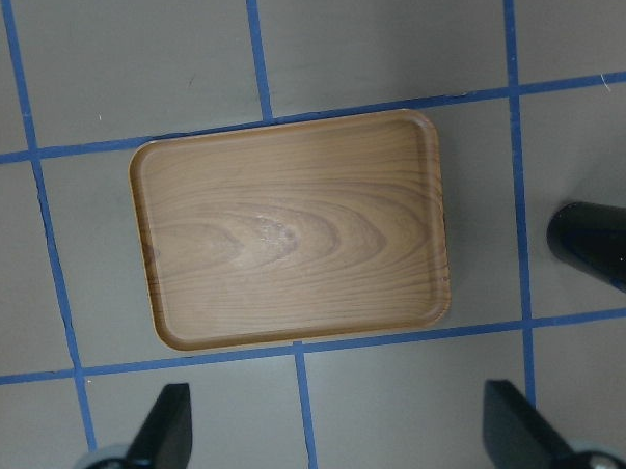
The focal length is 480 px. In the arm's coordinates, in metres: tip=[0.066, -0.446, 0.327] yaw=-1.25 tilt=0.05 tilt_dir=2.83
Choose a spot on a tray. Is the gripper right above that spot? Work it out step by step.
Tray: at (297, 230)
Going straight down, the gripper lands at: (319, 229)
Error right in the picture ≈ -0.023 m
Error up in the picture ≈ -0.002 m
Picture right, in the arm's axes = (cos(yaw), sin(yaw)) = (cos(-1.25), sin(-1.25)) = (0.315, -0.949)
Picture up, in the arm's axes = (-sin(yaw), cos(yaw)) = (0.949, 0.315)
Move = error right × picture right + error up × picture up = -0.023 × (0.315, -0.949) + (-0.002) × (0.949, 0.315) = (-0.009, 0.021) m
Goal = tip + move = (0.066, -0.446) + (-0.009, 0.021) = (0.057, -0.425) m
Length of the move = √((-0.009)² + 0.021²) = 0.023 m
Lined up (within 0.02 m)? 0.023 ≥ 0.02, so no
